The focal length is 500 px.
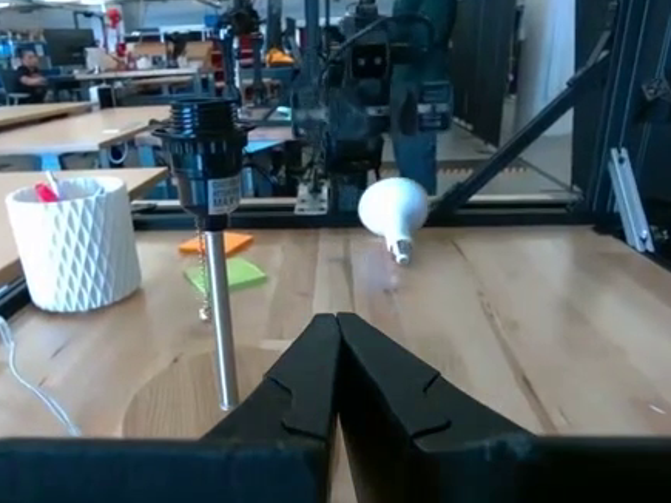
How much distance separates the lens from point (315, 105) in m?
0.57

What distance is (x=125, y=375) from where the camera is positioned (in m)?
0.40

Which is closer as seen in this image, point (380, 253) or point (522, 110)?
point (380, 253)

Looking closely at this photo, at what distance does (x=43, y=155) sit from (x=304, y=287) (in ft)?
6.05

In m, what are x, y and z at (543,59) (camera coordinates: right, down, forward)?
(1.521, -1.413, 3.777)

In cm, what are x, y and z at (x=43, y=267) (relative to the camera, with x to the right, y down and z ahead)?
(-29.3, 1.6, 47.7)

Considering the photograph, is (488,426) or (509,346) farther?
(509,346)

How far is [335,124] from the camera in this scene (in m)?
0.57

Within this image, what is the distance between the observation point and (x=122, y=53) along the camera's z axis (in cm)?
424.0

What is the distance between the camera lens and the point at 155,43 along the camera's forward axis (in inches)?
169.91

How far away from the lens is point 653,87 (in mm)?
656

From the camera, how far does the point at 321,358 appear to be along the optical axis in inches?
3.17

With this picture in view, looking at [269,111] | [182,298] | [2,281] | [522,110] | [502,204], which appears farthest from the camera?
[522,110]

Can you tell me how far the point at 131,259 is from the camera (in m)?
0.54

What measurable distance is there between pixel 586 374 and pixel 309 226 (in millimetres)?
444

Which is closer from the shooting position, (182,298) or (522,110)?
(182,298)

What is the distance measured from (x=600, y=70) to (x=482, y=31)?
360.8 centimetres

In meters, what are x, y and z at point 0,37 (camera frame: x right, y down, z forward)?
(-2.854, -1.825, 3.990)

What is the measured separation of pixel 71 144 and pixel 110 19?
10.193 ft

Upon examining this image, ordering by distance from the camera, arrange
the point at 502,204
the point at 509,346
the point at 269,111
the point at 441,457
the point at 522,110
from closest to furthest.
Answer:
the point at 441,457, the point at 509,346, the point at 502,204, the point at 269,111, the point at 522,110

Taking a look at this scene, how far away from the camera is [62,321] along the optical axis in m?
0.49

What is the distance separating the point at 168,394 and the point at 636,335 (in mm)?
400

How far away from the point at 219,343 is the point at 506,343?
0.27 metres
